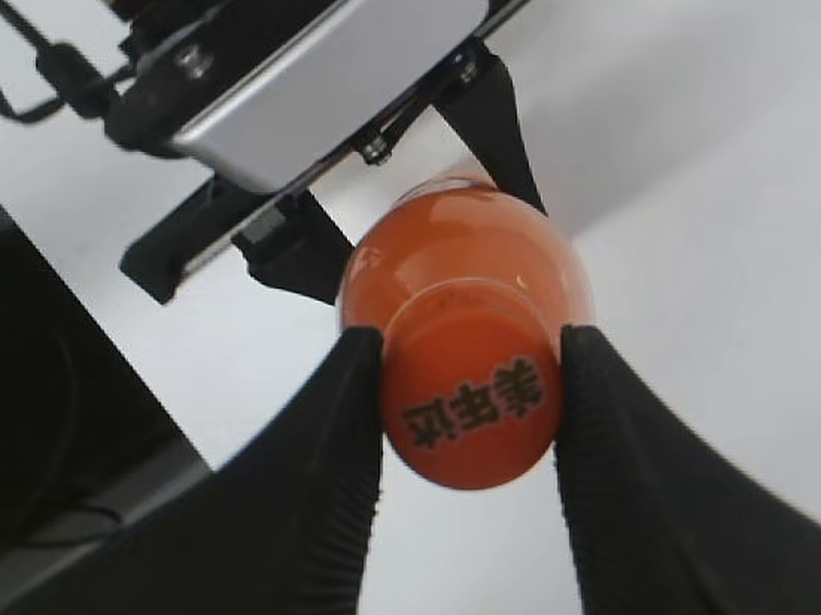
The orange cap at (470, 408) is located 0.4 inches from the end effector's fingertips.
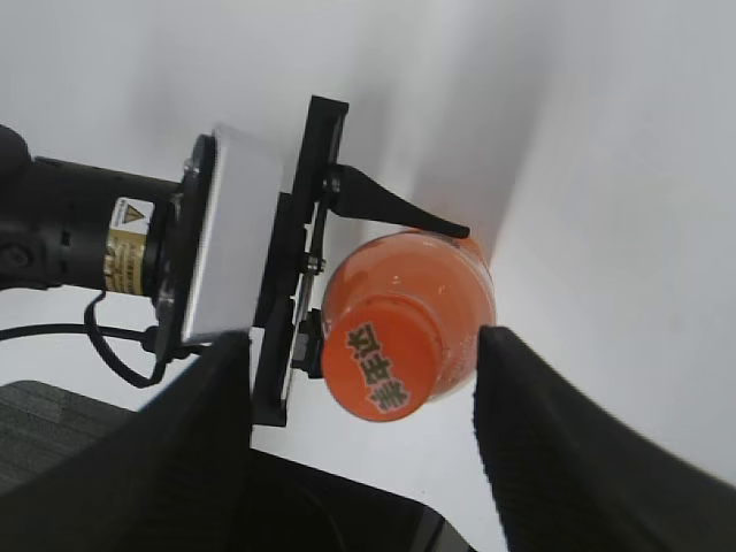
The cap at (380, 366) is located 0.8 inches from the end effector's fingertips.
